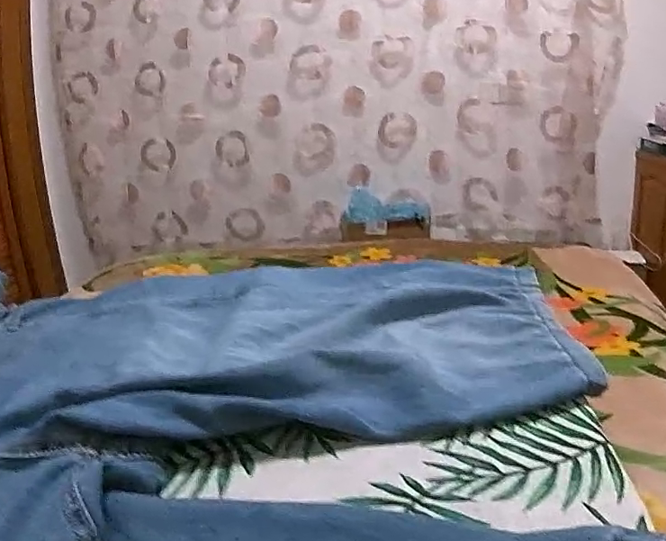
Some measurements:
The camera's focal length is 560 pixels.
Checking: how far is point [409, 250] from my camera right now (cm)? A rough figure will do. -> Roughly 143 cm.
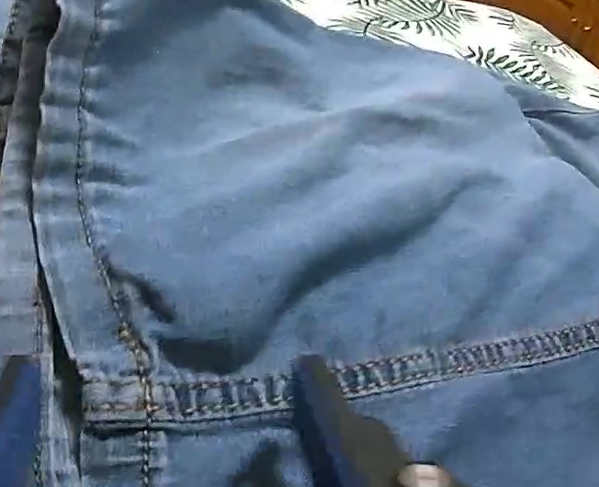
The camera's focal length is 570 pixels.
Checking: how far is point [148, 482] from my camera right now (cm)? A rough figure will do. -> Roughly 11 cm.
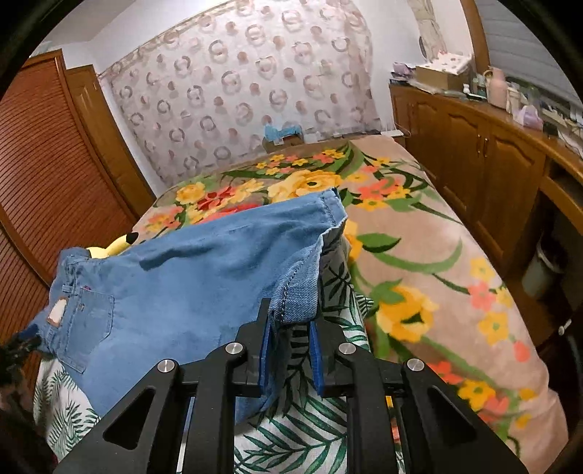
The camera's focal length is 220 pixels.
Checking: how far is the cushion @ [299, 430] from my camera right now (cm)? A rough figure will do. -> Roughly 12 cm.
